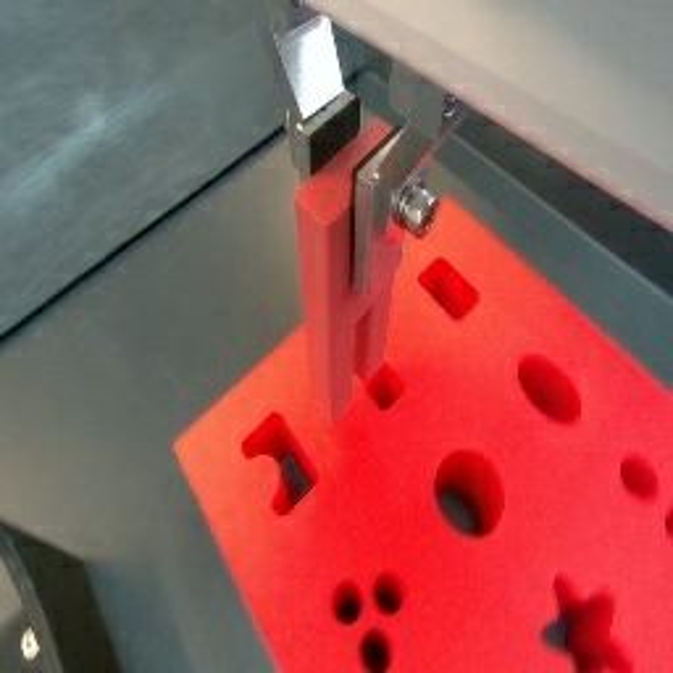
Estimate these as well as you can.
* **closer to viewer pixel (393, 408) vs pixel (469, 258):** Pixel (393, 408).
* **depth to pixel (369, 619):** 19 cm.
* **distance from camera to pixel (258, 172):** 40 cm.
* **camera-to-pixel (487, 414) distance:** 23 cm.
